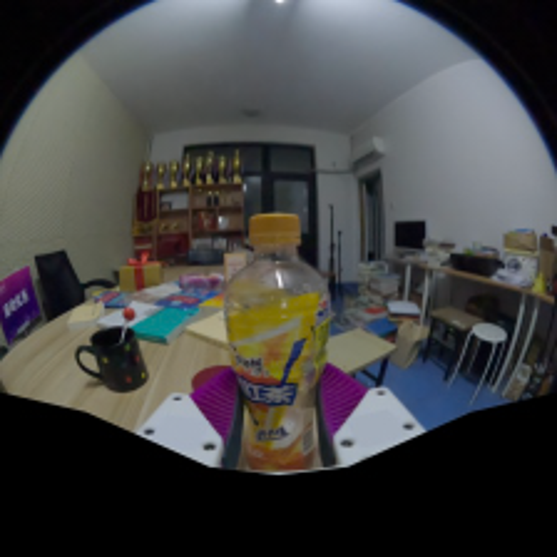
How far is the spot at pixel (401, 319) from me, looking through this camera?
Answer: It's 5.5 feet away.
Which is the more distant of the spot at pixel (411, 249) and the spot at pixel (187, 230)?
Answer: The spot at pixel (187, 230) is more distant.
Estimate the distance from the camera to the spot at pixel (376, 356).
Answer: It's about 2.8 feet away.
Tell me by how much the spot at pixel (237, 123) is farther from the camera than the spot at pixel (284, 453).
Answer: 9.8 feet farther.
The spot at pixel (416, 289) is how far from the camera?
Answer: I'd estimate 7.9 feet.
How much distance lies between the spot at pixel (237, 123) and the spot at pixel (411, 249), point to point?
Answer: roughly 11.4 feet
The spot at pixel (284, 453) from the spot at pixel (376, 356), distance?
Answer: I get 2.9 feet.
